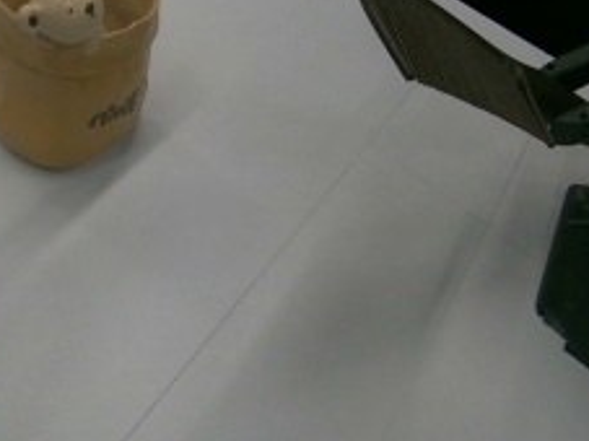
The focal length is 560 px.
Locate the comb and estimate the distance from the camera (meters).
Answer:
[455,55], 0.200 meters

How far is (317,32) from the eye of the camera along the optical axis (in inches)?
17.20

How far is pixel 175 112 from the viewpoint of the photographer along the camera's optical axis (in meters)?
0.333

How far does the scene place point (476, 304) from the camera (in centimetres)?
33.1

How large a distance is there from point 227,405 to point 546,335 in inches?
7.82

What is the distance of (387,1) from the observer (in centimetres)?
18.4

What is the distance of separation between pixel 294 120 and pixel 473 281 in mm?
147

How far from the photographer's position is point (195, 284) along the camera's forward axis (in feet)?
0.885

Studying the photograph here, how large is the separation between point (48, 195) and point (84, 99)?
0.176 ft

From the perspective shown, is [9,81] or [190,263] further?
[190,263]

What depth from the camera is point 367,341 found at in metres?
0.287

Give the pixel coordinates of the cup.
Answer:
(68, 55)

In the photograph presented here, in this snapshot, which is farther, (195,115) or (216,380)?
(195,115)

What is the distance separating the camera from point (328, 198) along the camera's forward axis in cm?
33.7

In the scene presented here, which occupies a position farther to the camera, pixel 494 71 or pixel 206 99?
pixel 206 99

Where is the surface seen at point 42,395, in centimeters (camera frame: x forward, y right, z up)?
(21.2, -10.2, -7.1)

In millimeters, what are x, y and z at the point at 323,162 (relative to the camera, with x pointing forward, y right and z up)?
(354, 16, 36)

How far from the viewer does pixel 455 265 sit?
1.125 ft

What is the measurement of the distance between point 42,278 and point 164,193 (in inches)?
3.18
